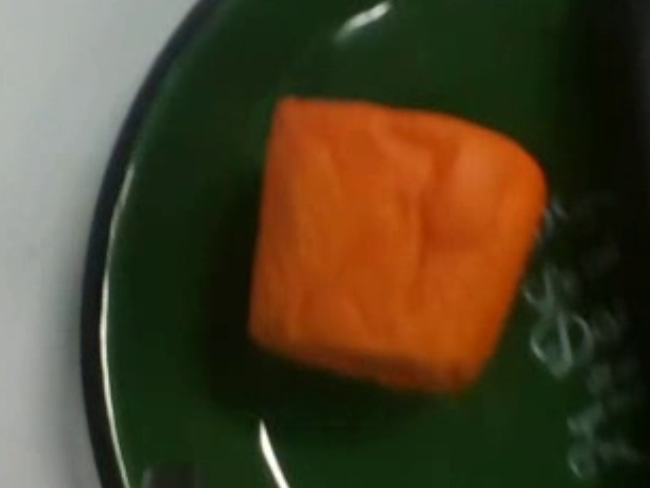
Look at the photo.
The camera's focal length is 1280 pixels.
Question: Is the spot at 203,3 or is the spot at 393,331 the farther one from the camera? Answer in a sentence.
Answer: The spot at 203,3 is deeper.

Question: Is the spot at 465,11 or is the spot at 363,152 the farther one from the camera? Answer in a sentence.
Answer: The spot at 465,11 is deeper.

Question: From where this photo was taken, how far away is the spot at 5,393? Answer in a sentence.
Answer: The camera is 11.1 inches from the spot at 5,393.

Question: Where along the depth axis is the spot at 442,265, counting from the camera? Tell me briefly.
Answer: Around 9.8 inches.

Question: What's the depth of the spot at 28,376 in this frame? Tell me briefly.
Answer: 11.1 inches or so.

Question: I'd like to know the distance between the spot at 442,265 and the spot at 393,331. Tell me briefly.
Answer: ~0.6 inches

